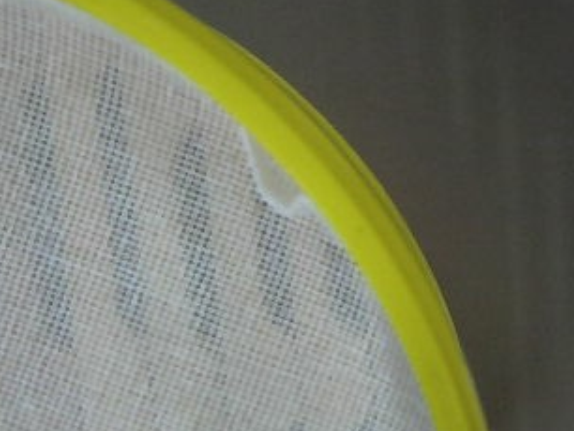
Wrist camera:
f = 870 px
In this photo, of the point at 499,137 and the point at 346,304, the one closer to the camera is the point at 346,304.
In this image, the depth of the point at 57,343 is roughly 182 millimetres.
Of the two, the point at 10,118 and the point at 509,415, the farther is the point at 509,415.
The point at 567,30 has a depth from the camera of 258 millimetres.
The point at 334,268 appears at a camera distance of 160 millimetres.
